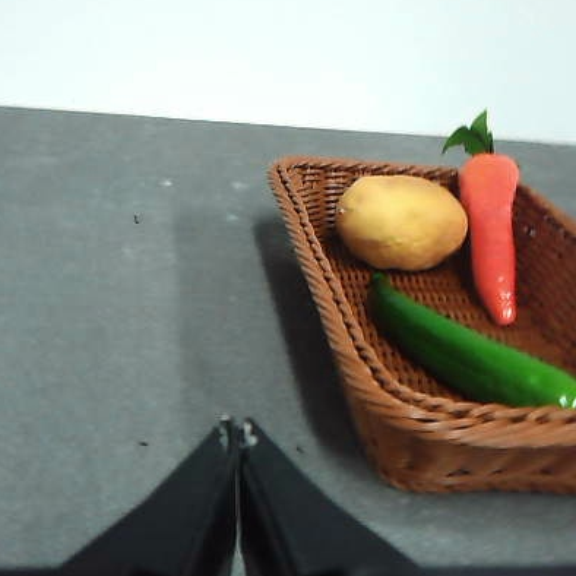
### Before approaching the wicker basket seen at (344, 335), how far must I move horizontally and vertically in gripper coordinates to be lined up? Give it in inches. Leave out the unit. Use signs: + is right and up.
(1.8, -1.6)

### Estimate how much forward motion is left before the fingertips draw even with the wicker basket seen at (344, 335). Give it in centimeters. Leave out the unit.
15.1

